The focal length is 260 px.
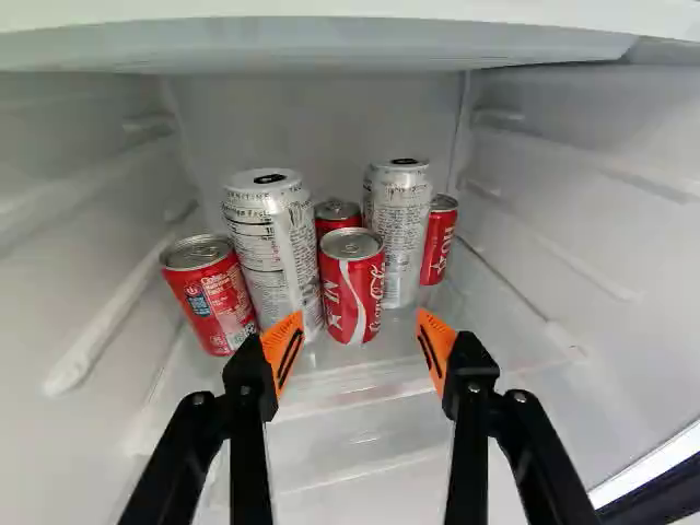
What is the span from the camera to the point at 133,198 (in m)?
0.225

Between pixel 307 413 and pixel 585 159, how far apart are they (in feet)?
1.042

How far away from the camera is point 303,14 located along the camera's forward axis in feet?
0.287

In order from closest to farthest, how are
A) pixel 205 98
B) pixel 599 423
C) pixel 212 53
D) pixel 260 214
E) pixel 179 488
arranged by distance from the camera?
1. pixel 179 488
2. pixel 212 53
3. pixel 260 214
4. pixel 599 423
5. pixel 205 98

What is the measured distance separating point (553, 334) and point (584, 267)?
0.077m

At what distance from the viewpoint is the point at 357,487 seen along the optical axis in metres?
0.313

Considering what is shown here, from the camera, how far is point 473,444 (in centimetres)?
9.7

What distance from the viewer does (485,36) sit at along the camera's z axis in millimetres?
108

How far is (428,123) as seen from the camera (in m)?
0.355

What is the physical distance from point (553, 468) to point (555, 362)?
20.2cm

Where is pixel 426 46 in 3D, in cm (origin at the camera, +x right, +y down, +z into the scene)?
(2.9, -10.2, 11.5)

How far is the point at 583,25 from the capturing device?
0.102m

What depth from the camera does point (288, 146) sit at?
33.8cm

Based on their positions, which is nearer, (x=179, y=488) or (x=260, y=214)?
(x=179, y=488)

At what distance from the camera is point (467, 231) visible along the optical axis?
402mm

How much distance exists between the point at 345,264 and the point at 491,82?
30.3 cm

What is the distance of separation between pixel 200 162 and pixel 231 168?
0.118ft

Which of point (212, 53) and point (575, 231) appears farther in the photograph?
point (575, 231)

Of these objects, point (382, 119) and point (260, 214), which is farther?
point (382, 119)

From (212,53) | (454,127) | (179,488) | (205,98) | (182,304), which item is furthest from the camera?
(454,127)

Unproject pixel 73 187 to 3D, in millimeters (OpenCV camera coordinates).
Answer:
(-189, -57, 165)

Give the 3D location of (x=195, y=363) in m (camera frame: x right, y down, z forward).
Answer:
(-0.162, 0.087, 0.253)

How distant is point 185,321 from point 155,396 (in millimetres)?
87
